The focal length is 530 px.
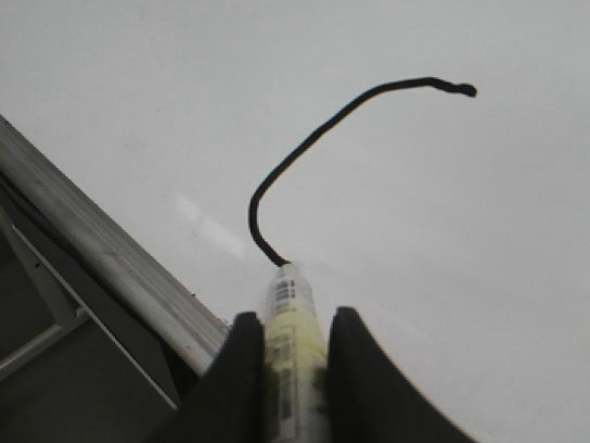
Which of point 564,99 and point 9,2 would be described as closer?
point 564,99

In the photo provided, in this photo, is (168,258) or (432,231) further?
(168,258)

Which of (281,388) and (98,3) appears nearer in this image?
(281,388)

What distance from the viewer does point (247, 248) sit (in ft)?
0.67

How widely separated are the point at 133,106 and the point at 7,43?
9.9 cm

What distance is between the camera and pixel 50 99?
259mm

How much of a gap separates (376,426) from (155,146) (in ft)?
0.60

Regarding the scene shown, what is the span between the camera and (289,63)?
0.21 metres

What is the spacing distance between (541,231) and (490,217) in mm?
15

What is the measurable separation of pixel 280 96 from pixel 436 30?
0.204ft

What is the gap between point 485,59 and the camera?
178 millimetres

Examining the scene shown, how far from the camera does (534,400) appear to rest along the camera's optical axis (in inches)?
6.29

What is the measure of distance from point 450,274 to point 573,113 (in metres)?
0.06

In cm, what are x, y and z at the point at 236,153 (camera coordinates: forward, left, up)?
(21.2, 2.3, 2.7)

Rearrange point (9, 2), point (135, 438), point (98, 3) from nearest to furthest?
point (98, 3) → point (9, 2) → point (135, 438)

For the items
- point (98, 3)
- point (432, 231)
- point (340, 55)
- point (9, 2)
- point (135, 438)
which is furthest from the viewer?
point (135, 438)

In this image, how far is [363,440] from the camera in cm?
7.2

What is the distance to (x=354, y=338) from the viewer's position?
10.1 cm

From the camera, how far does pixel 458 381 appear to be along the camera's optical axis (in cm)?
16.9

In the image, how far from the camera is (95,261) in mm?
229

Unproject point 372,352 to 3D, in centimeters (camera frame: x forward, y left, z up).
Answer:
(9.5, -1.4, -2.3)

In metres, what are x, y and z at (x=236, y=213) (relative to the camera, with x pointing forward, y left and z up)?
(0.209, 0.023, 0.003)
